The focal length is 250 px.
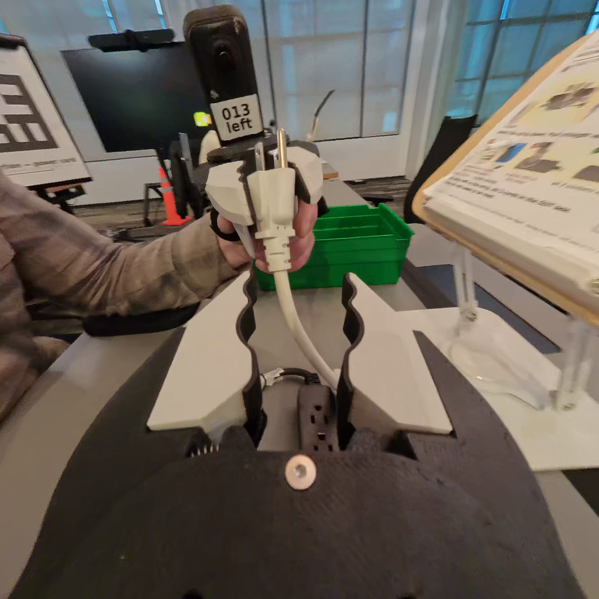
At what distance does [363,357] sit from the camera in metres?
0.081

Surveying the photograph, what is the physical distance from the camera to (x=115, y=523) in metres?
0.043

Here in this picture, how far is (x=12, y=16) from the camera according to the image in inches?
138.47

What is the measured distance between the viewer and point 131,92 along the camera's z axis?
295.6 centimetres

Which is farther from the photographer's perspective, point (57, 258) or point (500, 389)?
point (57, 258)

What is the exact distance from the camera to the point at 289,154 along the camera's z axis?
0.581 ft

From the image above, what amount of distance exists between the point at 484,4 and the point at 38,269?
6.459 metres

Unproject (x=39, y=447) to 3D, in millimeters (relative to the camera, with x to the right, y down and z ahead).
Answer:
(-274, 156, 264)

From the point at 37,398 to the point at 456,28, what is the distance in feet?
19.374

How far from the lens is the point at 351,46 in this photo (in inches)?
157.56

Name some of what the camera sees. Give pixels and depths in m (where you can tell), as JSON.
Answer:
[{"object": "clear stand", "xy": [466, 324]}, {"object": "green bin", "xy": [356, 240], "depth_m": 0.419}, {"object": "black braided cord", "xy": [291, 372]}, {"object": "plug", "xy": [275, 201], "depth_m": 0.133}, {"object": "power strip", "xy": [316, 415], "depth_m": 0.243}]

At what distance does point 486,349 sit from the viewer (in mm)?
314

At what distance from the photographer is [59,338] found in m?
0.458

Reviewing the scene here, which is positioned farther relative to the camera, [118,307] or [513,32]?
[513,32]

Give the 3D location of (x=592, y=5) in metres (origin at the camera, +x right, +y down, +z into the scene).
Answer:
(4.549, -4.558, 3.900)

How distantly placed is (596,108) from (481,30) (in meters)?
6.161

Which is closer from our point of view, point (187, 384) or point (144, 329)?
point (187, 384)

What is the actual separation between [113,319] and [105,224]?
173.58 inches
